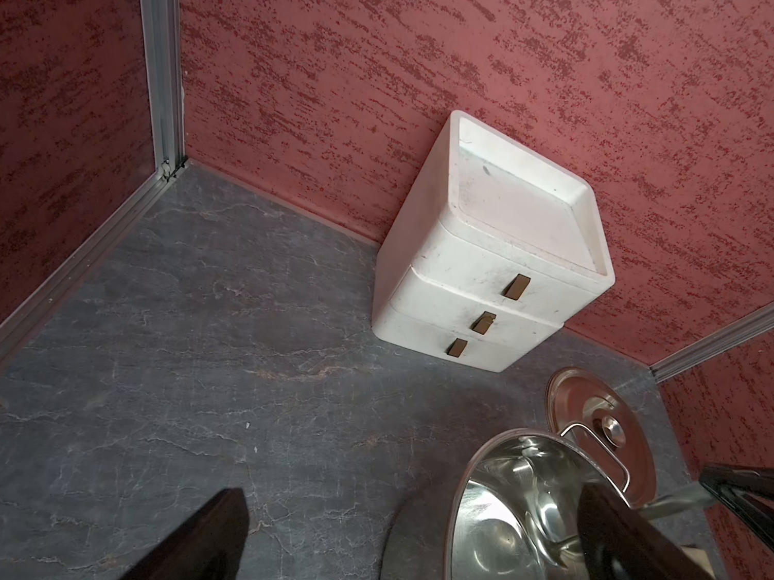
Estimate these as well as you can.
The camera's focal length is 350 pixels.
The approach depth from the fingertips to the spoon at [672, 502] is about 6 inches.
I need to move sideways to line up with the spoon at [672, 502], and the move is 9 inches to the right.
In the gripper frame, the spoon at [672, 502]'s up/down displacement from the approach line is 8 inches down.
